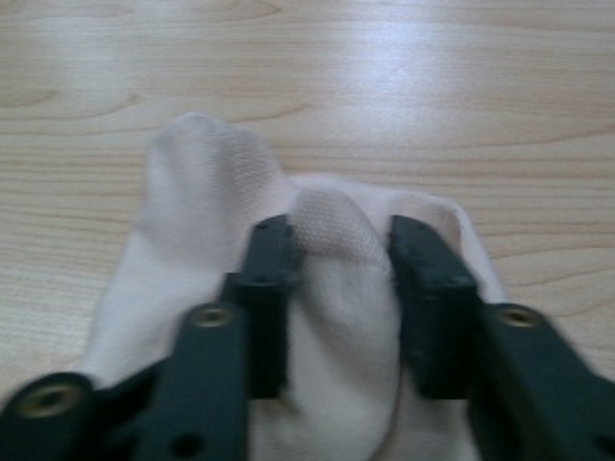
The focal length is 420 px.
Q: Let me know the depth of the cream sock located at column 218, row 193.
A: 3.9 in.
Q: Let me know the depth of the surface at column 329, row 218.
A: 3.7 in.
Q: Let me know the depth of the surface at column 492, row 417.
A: 2.5 in.
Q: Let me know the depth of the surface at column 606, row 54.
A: 6.5 in.
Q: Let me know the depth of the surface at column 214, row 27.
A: 7.1 in.
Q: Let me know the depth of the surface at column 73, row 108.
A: 6.1 in.
